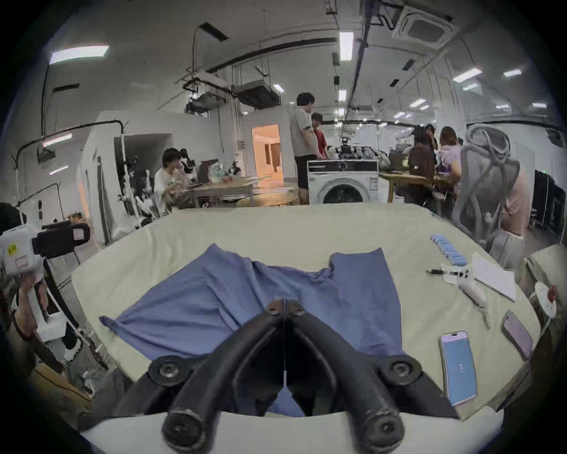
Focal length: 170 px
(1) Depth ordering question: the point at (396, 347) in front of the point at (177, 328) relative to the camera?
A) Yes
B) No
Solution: A
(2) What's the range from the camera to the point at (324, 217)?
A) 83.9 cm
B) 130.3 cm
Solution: A
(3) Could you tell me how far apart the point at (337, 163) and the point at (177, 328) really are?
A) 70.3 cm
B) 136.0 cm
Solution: B
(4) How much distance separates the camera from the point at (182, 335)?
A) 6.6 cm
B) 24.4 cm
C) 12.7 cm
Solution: B
